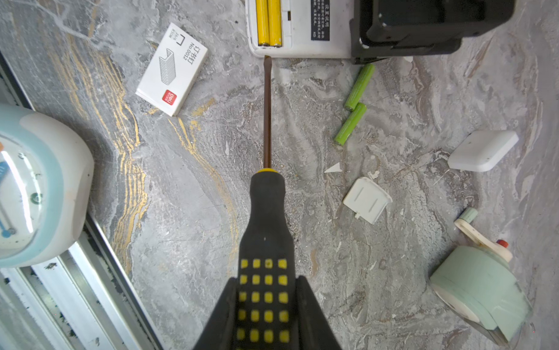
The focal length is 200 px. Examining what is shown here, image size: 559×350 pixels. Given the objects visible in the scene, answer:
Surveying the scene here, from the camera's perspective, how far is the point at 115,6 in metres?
0.145

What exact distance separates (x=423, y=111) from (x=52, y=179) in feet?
1.097

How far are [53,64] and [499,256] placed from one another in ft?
1.517

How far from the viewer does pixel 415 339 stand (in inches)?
11.65

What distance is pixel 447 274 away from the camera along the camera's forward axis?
257 millimetres

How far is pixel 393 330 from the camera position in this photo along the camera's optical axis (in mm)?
282

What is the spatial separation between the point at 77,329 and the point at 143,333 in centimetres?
5.6

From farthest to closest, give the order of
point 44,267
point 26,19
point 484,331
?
1. point 484,331
2. point 44,267
3. point 26,19

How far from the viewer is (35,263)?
0.133m

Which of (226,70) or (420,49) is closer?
(420,49)

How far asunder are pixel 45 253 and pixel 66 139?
0.076 metres

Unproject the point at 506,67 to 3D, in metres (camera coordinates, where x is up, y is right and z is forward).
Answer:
(0.118, 0.266, 0.261)

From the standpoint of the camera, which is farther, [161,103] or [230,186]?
[230,186]

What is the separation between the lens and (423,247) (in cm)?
27.2

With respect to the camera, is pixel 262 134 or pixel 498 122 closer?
pixel 262 134

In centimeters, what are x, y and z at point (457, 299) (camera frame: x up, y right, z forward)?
(-12.7, 19.3, 24.1)

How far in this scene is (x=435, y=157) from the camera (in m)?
0.254

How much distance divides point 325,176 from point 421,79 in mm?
144

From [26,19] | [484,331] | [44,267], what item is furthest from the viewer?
[484,331]

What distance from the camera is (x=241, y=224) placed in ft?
0.656

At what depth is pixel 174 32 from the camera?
14.5 cm

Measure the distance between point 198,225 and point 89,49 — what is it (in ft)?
0.514

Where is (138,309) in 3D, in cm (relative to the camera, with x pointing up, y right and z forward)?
(-12.0, -13.5, 18.7)
